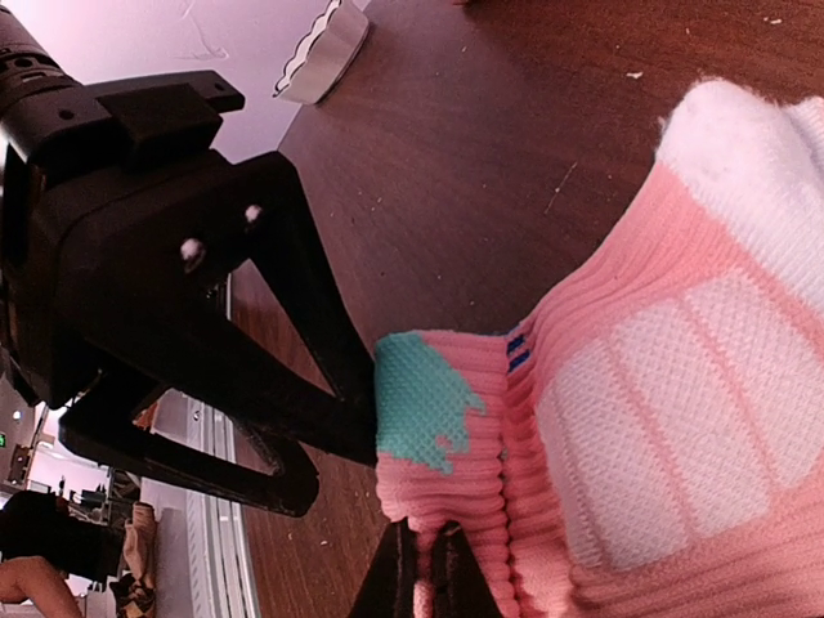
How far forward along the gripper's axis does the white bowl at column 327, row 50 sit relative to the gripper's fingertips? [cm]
37.2 centimetres.
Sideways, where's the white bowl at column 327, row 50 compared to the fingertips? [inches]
Left: 3.6 inches.
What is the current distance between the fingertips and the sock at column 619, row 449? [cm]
5.2 centimetres.
